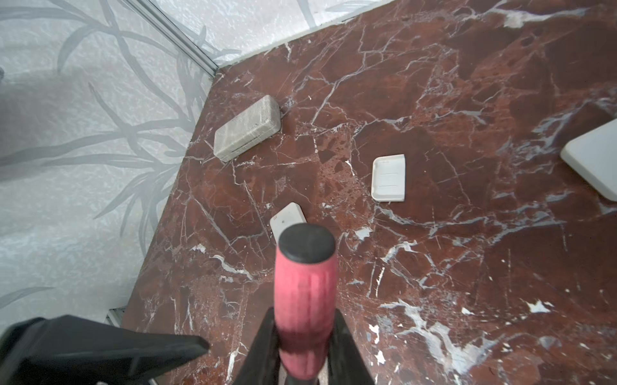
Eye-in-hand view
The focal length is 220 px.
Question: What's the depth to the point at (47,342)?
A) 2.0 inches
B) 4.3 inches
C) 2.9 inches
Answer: B

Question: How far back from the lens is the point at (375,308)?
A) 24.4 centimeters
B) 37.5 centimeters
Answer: A

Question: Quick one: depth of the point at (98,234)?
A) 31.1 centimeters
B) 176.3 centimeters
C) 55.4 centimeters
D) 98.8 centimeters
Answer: C

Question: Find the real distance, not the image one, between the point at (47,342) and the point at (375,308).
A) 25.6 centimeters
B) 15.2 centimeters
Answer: A

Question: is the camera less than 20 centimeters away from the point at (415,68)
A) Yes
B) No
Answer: B

